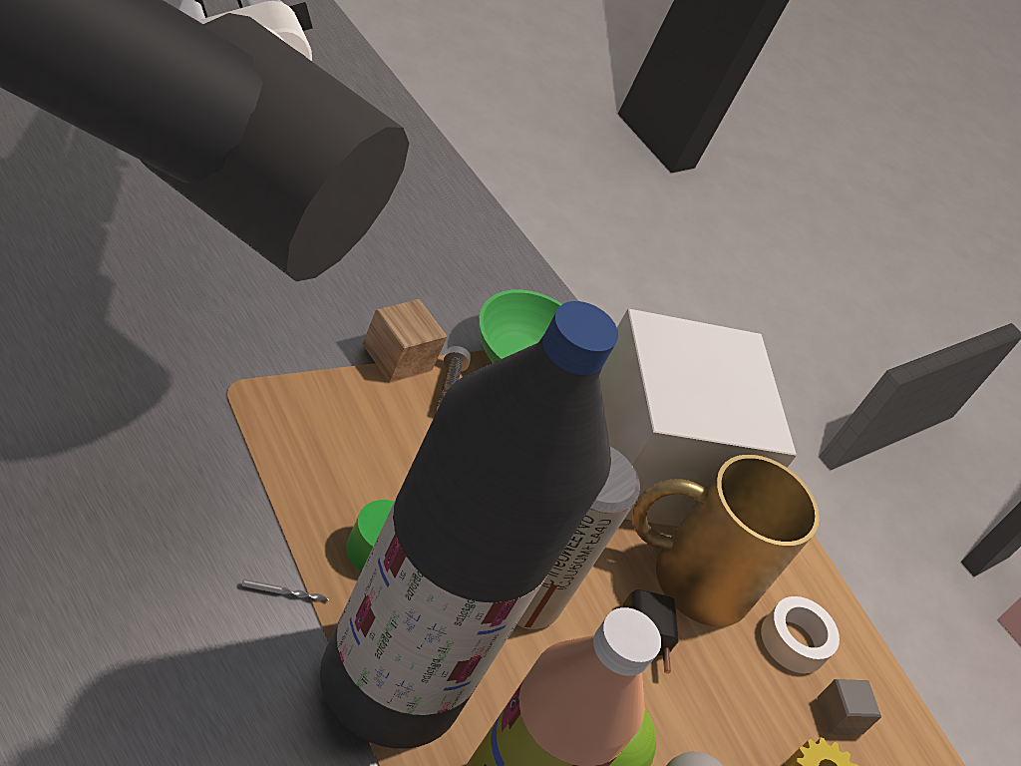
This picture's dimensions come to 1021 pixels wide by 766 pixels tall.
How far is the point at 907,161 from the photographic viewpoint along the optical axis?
326.7 cm

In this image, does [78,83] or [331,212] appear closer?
[78,83]

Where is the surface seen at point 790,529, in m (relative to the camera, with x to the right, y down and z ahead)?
(0.187, 0.098, 0.928)

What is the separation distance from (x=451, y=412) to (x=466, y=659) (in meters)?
0.156

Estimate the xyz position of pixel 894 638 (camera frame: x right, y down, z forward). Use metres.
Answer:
(0.617, 0.410, 2.229)

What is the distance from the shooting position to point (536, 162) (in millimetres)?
2759

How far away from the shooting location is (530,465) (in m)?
0.629

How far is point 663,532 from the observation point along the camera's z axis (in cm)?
97.9

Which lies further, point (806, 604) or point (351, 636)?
point (806, 604)

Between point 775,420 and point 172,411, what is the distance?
0.404 metres

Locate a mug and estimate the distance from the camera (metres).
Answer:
(720, 547), 0.889 metres

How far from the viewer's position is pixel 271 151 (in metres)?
0.746

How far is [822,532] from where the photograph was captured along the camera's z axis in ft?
7.661

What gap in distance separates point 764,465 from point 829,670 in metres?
0.151

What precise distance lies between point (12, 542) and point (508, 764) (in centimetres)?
31.5

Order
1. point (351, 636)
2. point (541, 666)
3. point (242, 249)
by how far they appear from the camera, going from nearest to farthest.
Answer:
point (541, 666)
point (351, 636)
point (242, 249)

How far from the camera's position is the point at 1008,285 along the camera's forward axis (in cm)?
305.3

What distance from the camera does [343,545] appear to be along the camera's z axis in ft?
2.880
